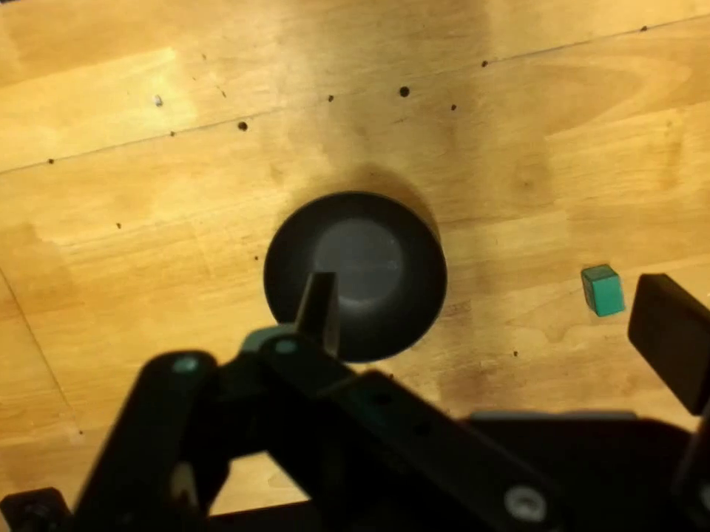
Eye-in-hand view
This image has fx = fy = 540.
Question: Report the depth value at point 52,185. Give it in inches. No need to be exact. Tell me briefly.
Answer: Point 52,185 sits 23 inches from the camera.

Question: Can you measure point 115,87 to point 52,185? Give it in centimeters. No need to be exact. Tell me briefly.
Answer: The straight-line distance between point 115,87 and point 52,185 is 12 centimeters.

